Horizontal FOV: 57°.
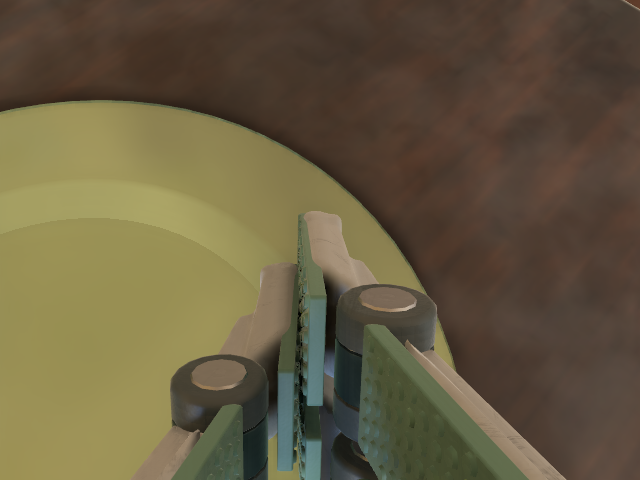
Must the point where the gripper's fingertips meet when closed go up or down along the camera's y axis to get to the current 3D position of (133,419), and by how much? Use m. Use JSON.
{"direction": "down", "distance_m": 0.041}

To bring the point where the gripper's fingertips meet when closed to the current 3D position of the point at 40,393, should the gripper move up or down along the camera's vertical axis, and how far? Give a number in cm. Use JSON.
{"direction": "down", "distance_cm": 3.2}

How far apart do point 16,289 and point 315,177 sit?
0.132 metres

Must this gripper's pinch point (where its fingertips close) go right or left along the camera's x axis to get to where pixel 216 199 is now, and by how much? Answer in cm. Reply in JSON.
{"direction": "left", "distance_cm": 3.9}

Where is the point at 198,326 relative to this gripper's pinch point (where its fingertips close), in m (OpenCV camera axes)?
(-0.043, 0.009, 0.062)

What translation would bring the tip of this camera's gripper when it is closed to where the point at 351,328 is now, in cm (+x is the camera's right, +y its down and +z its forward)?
(1.2, -0.9, -6.3)

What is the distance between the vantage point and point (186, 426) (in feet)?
0.374

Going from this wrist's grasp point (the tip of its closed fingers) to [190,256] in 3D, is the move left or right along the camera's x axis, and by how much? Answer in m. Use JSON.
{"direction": "left", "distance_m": 0.049}

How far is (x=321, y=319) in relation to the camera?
0.121 m

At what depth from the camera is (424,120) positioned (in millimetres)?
293

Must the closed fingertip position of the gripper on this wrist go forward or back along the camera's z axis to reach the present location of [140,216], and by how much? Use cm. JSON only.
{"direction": "forward", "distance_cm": 8.1}

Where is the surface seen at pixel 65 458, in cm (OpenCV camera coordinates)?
(-9.2, 7.9, 21.2)

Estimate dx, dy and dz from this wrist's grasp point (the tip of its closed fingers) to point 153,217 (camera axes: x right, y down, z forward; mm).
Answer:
(-66, -36, 80)

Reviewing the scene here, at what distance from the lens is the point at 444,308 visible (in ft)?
0.819

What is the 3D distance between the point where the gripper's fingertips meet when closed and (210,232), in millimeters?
92

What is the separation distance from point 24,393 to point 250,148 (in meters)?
0.135

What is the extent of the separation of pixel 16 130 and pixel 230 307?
0.129m

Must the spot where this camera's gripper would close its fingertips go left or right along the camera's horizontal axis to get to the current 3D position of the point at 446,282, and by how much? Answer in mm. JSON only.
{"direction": "right", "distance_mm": 61}

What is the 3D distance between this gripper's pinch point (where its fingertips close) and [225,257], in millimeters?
84

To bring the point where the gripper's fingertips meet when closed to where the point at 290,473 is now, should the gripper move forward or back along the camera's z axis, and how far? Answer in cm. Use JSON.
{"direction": "forward", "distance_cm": 3.9}
